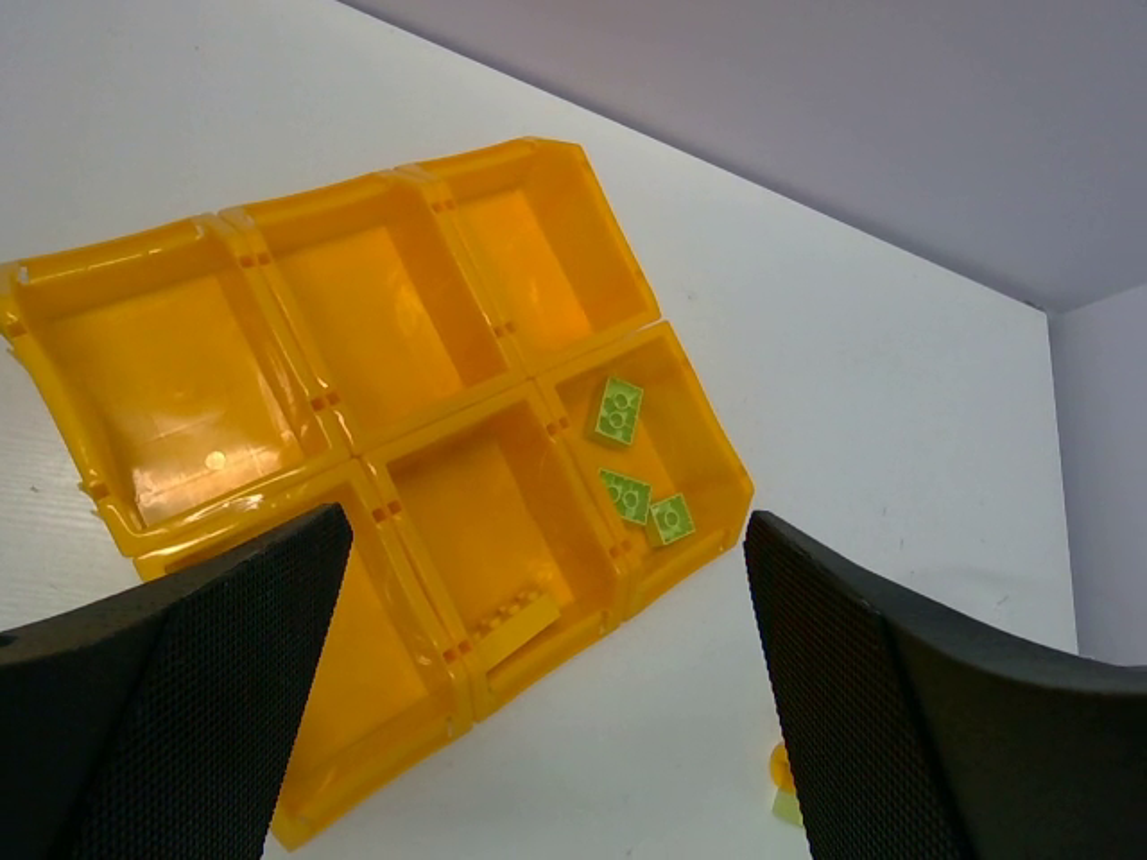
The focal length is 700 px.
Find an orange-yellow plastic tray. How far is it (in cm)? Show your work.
Position in the image: (108, 271)
Edge pixels: (135, 564), (651, 294)
Apparent size = √((651 - 135)² + (564 - 294)²) = 582 px
Physical size ≈ 35.3 cm
Depth = focal length × physical size / apparent size = 700 × 35.3 / 582 = 42.5 cm
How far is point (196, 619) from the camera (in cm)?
9.1
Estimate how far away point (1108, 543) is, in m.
0.777
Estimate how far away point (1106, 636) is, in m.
0.760
